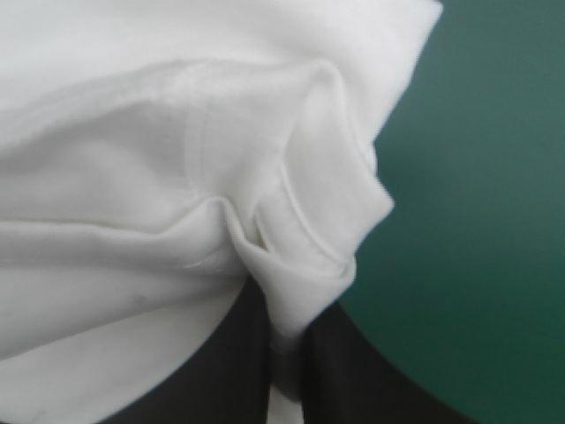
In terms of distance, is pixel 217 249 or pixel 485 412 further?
pixel 485 412

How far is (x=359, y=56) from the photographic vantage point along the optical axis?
125mm

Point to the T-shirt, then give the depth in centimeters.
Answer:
(300, 283), 10.4 centimeters

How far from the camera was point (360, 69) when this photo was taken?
0.125 meters

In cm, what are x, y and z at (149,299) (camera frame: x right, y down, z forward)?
(-3.6, 2.9, 11.9)

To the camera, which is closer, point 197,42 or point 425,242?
point 197,42

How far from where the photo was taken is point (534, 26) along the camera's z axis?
129 mm

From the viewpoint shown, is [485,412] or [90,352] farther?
[485,412]

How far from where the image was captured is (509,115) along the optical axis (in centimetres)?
13.7

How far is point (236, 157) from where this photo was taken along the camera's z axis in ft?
0.384

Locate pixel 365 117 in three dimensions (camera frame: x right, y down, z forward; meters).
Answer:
(0.025, -0.022, 0.128)

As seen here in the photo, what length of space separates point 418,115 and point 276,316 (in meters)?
0.077

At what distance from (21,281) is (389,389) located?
0.314ft

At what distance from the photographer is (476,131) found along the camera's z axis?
138 mm

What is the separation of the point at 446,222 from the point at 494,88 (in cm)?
4.5

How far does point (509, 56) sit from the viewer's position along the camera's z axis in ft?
0.431

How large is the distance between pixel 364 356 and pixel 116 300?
0.070 meters

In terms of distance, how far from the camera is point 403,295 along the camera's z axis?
0.513ft
